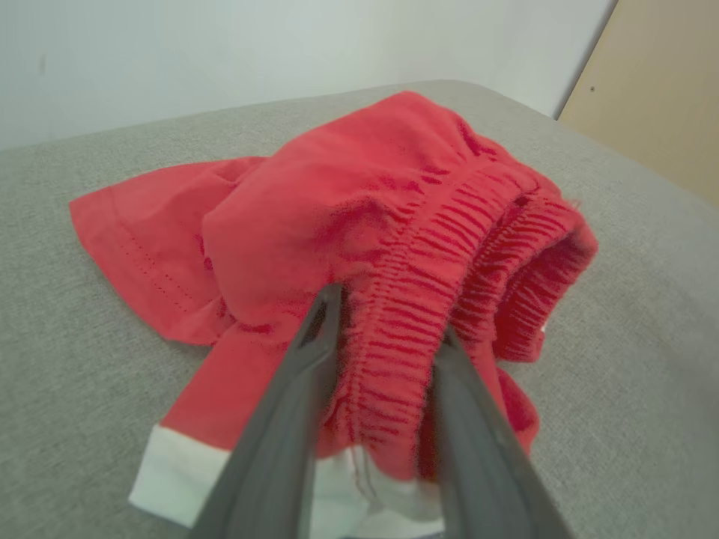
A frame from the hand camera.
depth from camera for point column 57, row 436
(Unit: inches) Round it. 5 inches
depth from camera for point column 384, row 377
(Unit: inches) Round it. 3 inches
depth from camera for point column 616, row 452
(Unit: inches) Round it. 6 inches
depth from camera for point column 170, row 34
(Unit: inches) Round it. 15 inches
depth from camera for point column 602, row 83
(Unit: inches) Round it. 39 inches
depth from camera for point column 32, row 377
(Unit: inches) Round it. 5 inches
